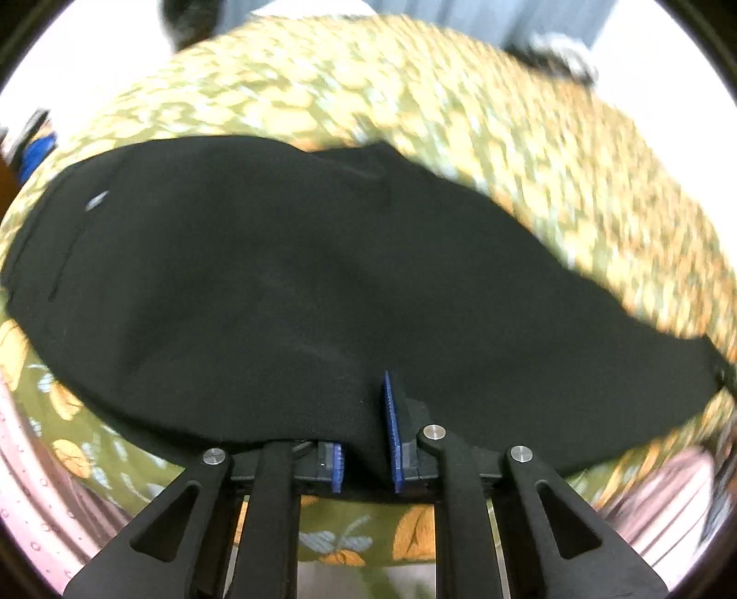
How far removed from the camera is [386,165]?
215 mm

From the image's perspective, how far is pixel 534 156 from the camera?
0.351 meters

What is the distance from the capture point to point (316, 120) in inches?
10.74

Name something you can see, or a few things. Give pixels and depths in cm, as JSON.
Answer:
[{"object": "black pants", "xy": [286, 286], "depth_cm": 15.2}]

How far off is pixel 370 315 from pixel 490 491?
0.371 feet

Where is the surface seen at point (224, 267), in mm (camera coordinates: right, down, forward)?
(-81, -22, 149)

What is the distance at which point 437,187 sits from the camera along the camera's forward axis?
21.7cm

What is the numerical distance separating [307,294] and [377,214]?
0.261 feet

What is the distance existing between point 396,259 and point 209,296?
4.54 inches

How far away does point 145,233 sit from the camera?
142 millimetres

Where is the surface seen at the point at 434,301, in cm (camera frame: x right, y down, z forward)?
(4.3, -0.3, 17.5)

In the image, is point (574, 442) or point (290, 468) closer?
point (290, 468)

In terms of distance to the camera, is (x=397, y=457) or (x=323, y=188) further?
(x=323, y=188)

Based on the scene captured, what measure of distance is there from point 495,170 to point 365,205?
223 mm

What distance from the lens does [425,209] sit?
0.205 meters

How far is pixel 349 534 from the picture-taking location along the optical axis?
12.3 cm

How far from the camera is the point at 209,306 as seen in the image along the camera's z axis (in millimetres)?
139

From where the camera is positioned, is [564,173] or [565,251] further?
[564,173]
